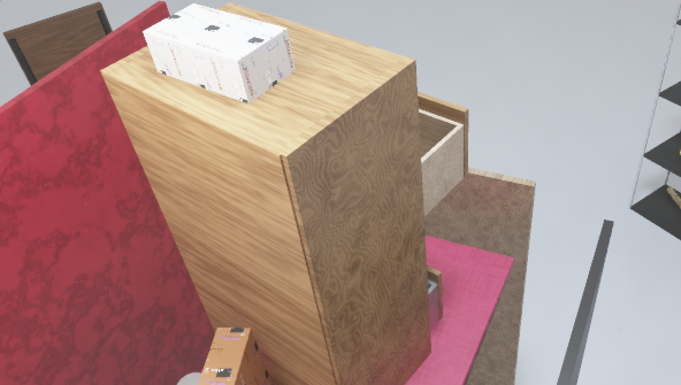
The straight-line distance between the box at (221, 52) and point (99, 104) is 0.68 m.
In this photo, of point (59, 198) and the box at (221, 52), the one closer to the camera is the box at (221, 52).
Point (435, 290) appears at a camera distance of 1.26 m.
